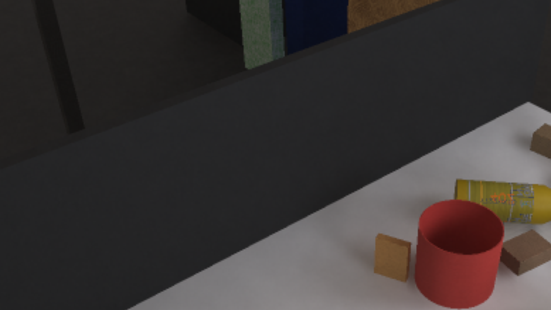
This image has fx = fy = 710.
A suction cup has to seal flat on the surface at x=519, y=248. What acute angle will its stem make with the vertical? 1°
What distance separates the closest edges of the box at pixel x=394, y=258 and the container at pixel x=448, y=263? 0.9 centimeters
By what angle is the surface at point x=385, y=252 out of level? 90°
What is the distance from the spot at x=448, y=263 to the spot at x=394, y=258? 9.9 centimeters
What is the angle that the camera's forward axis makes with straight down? 55°
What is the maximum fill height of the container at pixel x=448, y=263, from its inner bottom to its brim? 10.3 centimeters
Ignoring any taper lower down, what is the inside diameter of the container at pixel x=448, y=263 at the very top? 11.9 centimeters
